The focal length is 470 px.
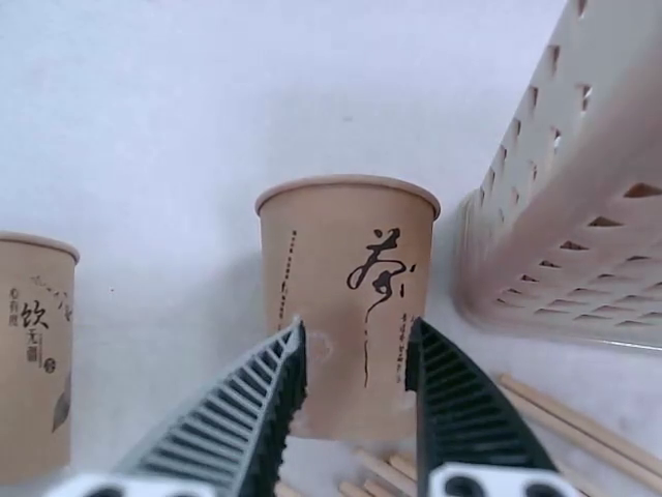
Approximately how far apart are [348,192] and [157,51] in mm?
197

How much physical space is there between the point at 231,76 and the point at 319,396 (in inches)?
7.86

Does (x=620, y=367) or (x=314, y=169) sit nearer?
(x=620, y=367)

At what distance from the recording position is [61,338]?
0.600ft

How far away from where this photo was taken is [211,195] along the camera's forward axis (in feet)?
0.793

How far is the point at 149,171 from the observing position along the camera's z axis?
24.9 centimetres

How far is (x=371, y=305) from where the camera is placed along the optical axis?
139mm

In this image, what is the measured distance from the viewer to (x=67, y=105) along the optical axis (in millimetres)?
267

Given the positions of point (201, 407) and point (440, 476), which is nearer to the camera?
point (440, 476)

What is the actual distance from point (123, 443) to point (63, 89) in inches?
7.86

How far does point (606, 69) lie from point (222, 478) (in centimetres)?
10.6

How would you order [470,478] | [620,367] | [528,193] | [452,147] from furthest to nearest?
[452,147]
[620,367]
[528,193]
[470,478]

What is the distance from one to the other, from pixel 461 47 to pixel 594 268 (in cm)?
17.4

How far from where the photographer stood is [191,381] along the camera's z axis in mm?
210

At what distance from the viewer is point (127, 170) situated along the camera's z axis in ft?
0.819

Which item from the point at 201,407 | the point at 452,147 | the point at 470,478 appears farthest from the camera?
the point at 452,147

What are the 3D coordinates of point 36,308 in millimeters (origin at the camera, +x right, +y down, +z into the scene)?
(-108, 21, 173)

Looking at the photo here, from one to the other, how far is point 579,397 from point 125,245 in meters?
0.221

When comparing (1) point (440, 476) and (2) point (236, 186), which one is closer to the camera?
(1) point (440, 476)

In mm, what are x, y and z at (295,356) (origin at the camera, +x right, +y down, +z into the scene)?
(-8, 27, 117)

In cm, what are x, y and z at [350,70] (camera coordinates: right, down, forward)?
(1.2, -10.0, 26.3)

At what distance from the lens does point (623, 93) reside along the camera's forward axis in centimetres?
8.6

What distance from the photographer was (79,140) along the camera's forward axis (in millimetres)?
258
